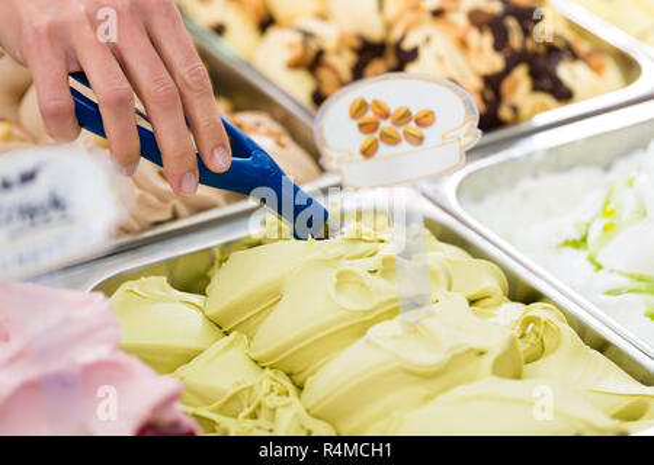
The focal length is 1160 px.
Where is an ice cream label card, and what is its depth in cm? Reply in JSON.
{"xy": [396, 130], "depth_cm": 54.8}
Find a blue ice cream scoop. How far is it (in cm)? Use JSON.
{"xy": [234, 178], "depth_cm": 50.8}
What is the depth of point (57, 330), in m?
0.42
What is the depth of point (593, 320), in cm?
53.6
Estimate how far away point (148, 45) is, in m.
0.48
